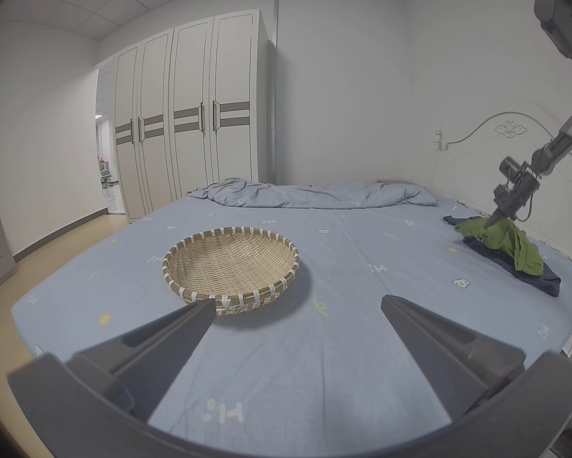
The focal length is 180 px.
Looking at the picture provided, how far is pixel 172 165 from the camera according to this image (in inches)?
54.99

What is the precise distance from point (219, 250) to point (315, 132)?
1647 millimetres

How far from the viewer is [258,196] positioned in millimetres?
987

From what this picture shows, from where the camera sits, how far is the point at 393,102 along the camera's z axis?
1.446m

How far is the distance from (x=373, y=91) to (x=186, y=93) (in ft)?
5.844

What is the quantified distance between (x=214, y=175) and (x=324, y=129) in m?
1.162

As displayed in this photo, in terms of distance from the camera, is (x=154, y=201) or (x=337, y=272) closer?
(x=337, y=272)

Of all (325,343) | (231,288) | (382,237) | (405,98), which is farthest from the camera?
(405,98)

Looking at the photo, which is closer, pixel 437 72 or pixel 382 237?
pixel 382 237

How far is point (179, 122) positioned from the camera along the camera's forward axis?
123.9cm

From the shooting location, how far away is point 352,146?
5.550 feet

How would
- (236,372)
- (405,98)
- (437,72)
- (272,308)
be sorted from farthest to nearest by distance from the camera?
(405,98) > (437,72) > (272,308) > (236,372)

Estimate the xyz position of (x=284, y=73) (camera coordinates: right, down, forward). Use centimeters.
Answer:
(-3.4, -154.9, 143.0)

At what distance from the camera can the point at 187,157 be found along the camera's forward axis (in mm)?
1362

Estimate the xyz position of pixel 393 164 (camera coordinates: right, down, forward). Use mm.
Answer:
(1189, -703, 1727)

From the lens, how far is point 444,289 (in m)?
0.321

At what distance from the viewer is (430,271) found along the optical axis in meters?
0.387

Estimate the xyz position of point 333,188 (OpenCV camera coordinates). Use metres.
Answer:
(0.289, -0.243, 1.051)

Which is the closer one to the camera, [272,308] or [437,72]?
[272,308]

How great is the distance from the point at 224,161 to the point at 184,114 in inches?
21.10

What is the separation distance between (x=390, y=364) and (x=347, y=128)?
6.341ft

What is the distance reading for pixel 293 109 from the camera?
5.200 feet

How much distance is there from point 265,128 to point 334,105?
29.32 inches
